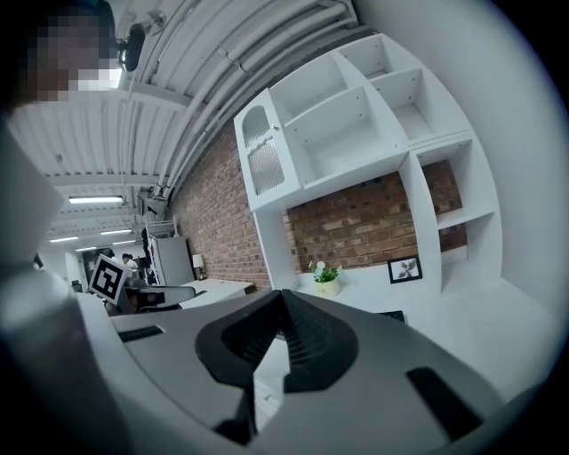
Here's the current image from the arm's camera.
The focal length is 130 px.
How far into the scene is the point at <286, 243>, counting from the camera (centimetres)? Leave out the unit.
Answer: 83.4
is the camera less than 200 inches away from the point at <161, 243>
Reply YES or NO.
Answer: YES
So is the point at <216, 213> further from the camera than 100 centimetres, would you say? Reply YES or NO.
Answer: YES
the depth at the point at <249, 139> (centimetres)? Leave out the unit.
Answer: 66.2
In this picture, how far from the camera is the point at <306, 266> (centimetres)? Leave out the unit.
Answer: 87.7
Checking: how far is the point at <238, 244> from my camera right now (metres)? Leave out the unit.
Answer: 1.278
